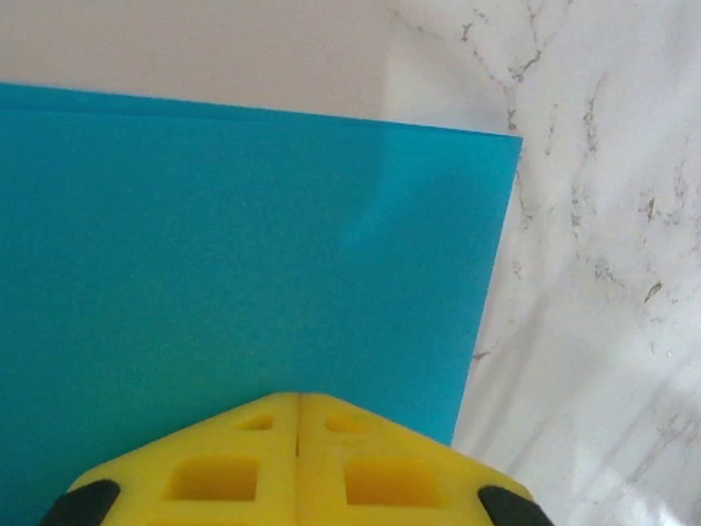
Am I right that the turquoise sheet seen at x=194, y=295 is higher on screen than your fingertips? yes
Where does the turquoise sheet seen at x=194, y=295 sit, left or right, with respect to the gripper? left
